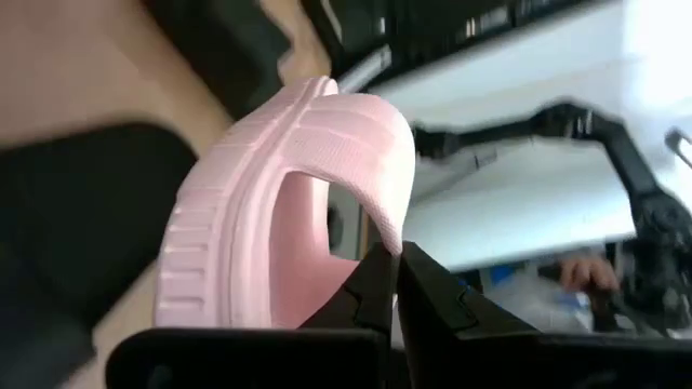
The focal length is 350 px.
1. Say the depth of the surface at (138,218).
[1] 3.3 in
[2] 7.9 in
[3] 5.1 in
[2] 7.9 in
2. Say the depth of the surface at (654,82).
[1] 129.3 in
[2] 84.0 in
[2] 84.0 in
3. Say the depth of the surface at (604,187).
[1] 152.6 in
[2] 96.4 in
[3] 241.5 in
[2] 96.4 in
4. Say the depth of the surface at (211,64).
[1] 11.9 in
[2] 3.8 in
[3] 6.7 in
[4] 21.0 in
[1] 11.9 in
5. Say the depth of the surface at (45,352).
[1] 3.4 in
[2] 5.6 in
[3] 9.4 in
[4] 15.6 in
[2] 5.6 in
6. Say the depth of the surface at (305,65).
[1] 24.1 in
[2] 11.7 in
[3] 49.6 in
[1] 24.1 in
